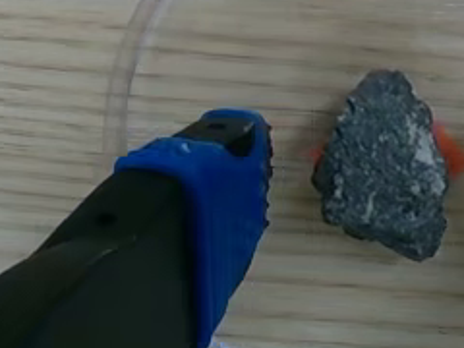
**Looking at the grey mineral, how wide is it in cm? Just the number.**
1.9

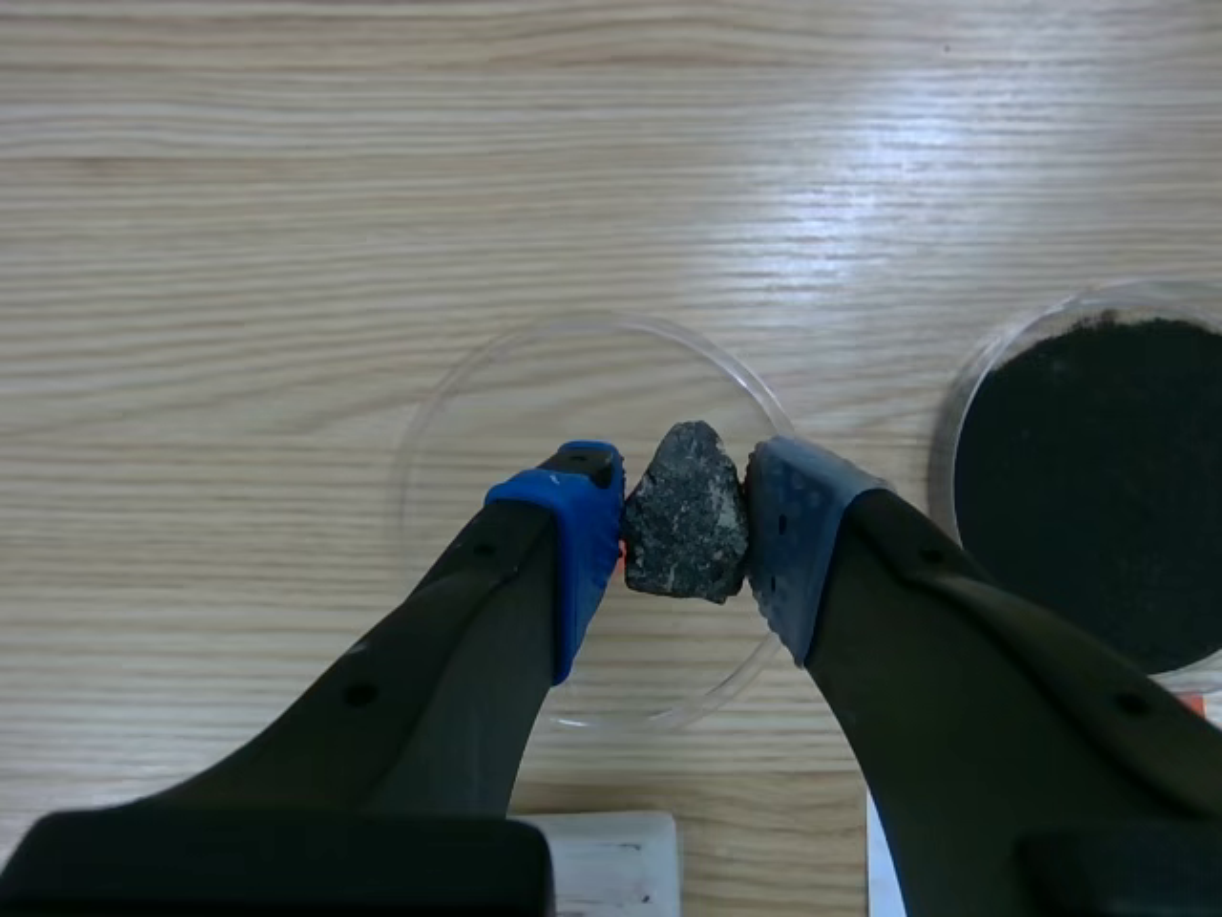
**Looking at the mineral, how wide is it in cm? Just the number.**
2.2

